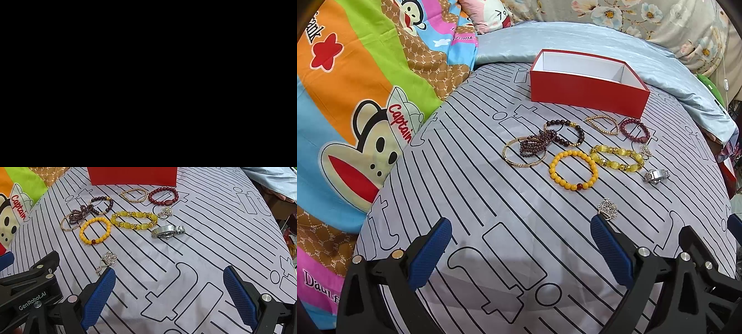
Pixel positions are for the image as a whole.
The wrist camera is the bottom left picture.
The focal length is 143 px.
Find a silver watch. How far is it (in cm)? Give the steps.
Position in the image: (167, 231)
Edges: (151, 235), (184, 227)
Size in pixels = √((184 − 151)² + (235 − 227)²) = 34 px
True size ≈ 5.5 cm
Distance from the camera = focal length × true size ÷ size in pixels = 143 × 5.5 ÷ 34 = 23.1 cm
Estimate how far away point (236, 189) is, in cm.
33.5
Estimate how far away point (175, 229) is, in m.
0.233
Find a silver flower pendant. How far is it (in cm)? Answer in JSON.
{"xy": [108, 259], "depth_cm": 20.2}
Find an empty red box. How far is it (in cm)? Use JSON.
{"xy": [132, 172], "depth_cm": 30.2}
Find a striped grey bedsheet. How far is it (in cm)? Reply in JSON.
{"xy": [215, 241], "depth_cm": 23.1}
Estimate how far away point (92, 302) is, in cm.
7.0
